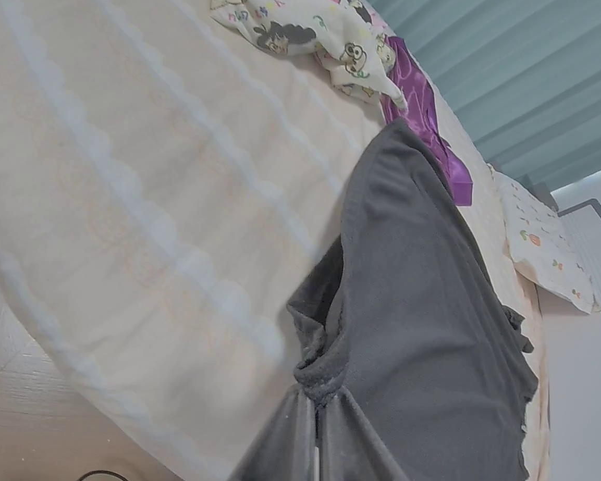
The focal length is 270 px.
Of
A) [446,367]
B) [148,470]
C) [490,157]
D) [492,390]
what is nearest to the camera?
[148,470]

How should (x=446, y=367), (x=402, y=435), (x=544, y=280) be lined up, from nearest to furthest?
(x=402, y=435), (x=446, y=367), (x=544, y=280)

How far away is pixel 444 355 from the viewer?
9.10 inches

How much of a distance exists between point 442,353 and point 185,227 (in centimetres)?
24.8

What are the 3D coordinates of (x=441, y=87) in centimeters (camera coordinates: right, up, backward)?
(79.0, 87.9, -130.7)

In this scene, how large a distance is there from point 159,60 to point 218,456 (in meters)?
0.255

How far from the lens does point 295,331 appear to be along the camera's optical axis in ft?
0.512

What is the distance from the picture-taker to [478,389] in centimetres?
25.6

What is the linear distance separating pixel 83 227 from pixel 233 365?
0.326 feet

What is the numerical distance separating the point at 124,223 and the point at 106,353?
0.202 feet

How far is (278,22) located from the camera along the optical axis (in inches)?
8.94

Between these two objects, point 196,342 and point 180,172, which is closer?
point 196,342

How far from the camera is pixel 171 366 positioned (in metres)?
0.113

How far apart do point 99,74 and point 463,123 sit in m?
1.731

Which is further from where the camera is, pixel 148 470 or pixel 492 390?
pixel 492 390

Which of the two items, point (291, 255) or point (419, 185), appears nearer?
point (291, 255)

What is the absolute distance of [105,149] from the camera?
12.4cm

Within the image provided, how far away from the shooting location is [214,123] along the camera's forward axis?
179 millimetres

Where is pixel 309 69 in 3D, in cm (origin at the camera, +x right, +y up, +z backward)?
(0.9, 20.8, -29.8)

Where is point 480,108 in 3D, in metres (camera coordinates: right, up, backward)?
(1.015, 0.762, -1.263)

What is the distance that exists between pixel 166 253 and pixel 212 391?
7.2cm

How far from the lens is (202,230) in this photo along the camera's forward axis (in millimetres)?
146

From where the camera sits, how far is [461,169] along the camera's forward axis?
391 mm
